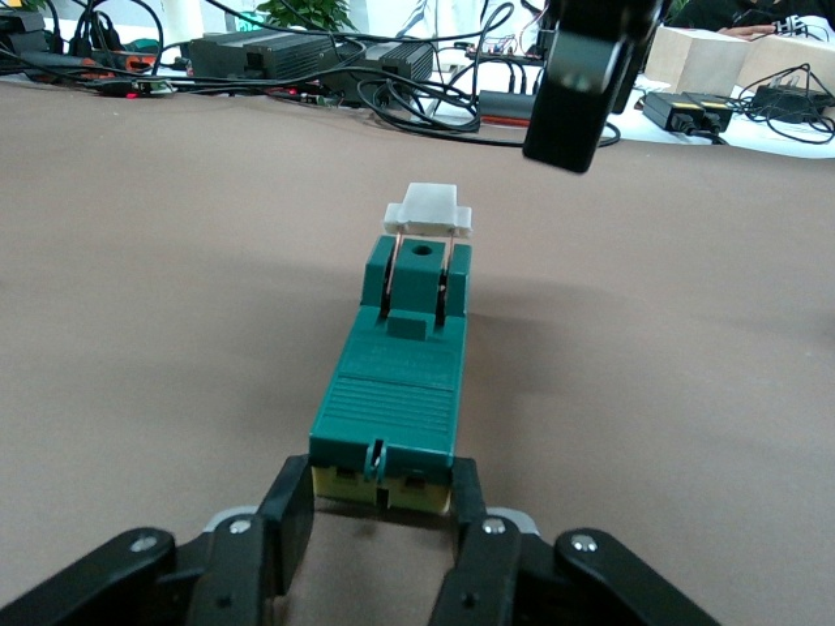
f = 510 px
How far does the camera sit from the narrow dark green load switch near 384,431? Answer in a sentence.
Its depth is about 5.9 inches.
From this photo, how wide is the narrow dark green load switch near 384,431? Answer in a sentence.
I'd estimate 1.6 inches.
